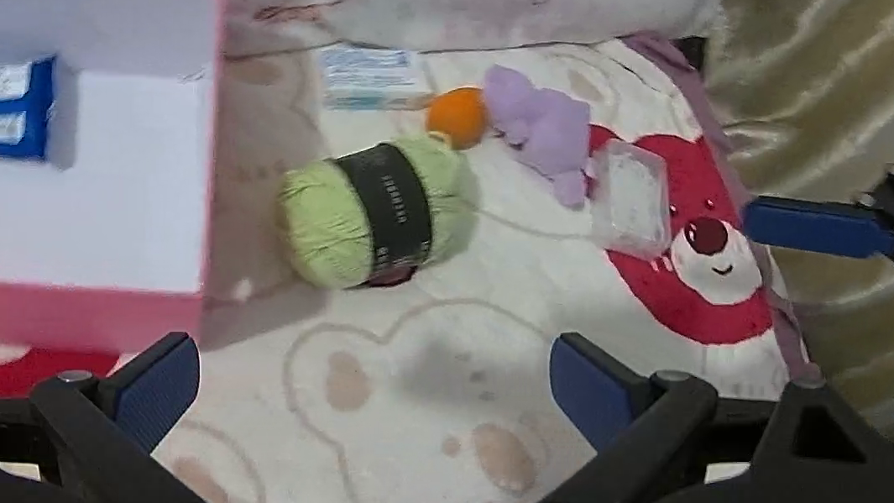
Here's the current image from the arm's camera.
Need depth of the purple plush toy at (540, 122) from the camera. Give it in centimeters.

45.9 cm

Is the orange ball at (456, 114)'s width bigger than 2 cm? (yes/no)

yes

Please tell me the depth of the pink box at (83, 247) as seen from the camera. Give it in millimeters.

357 mm

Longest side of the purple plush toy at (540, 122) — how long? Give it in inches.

4.2 in

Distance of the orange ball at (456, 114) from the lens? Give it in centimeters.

45.0 cm

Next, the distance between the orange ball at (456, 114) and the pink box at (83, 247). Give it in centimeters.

27.2 cm

